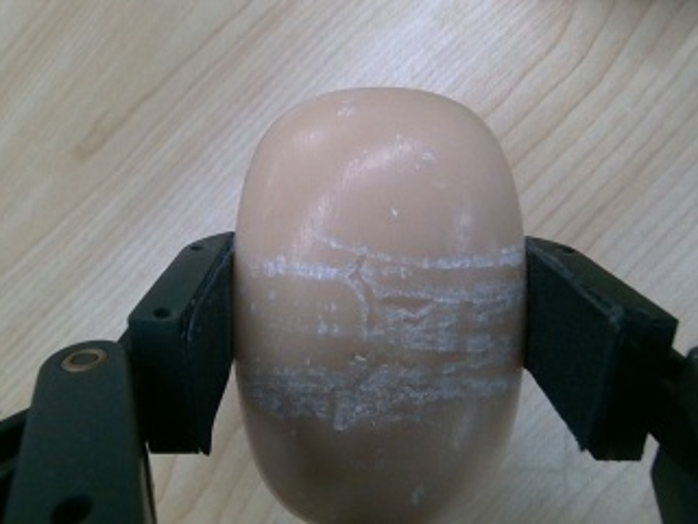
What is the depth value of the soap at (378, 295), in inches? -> 3.0
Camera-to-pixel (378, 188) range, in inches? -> 2.9
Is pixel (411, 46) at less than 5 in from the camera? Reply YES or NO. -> NO
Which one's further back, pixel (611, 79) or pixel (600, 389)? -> pixel (611, 79)
